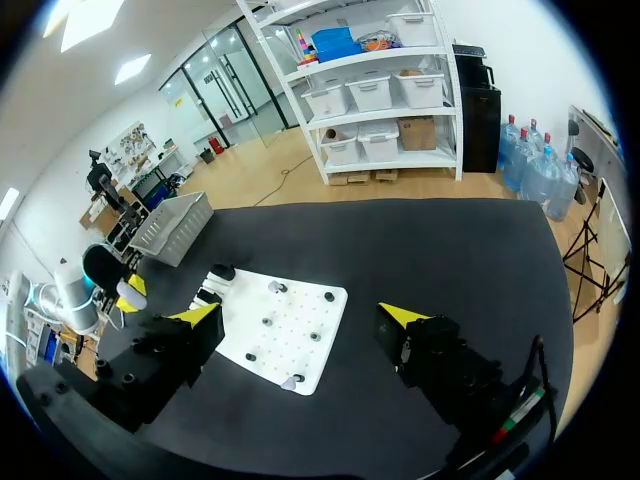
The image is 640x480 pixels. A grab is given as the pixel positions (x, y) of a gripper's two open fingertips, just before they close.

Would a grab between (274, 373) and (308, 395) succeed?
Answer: Yes

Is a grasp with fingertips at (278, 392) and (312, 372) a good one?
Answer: Yes

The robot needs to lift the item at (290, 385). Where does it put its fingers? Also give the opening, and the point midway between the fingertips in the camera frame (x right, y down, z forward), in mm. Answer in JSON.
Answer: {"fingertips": [[280, 395], [308, 367]], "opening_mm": 55, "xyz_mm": [-16, 186, 218]}

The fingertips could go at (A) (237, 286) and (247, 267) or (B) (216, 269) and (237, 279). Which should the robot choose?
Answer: B

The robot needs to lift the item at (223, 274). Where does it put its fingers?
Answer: [[219, 289], [233, 261]]

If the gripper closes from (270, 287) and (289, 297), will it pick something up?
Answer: Yes

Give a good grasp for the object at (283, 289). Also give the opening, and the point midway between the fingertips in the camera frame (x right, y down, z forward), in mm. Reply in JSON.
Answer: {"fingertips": [[272, 303], [288, 278]], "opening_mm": 49, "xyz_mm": [-41, 88, 318]}

